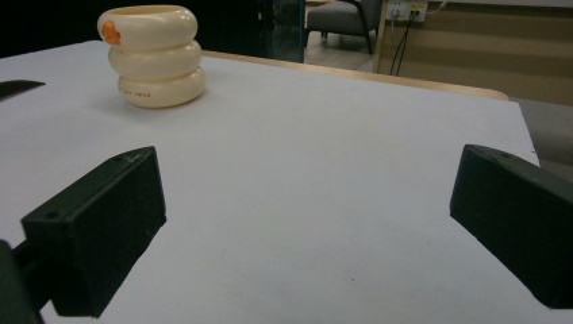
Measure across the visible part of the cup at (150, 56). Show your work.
Actual size: about 9.9 cm
Endpoints: (110, 62), (200, 49)
Size in the image = sqrt((200 - 110)^2 + (62 - 49)^2) = 91 px
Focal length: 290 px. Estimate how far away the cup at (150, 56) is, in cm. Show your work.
Depth = focal length * actual size / size in the image = 290 * 9.9 / 91 = 31.5 cm
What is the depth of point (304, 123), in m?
0.309
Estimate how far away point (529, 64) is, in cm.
116.3
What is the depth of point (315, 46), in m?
3.564
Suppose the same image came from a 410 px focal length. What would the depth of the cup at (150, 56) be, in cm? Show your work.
Depth = focal length * actual size / size in the image = 410 * 9.9 / 91 = 44.6 cm
